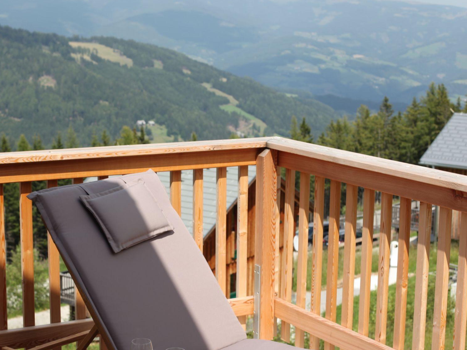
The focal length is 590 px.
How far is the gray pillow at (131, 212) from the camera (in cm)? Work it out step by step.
Endpoints: (80, 196), (172, 230)
Physical span ≈ 37.6 cm
Apparent span = √((172 − 80)² + (230 − 196)²) = 98 px
Depth = focal length × physical span ÷ apparent span = 590 × 37.6 ÷ 98 = 226.4 cm
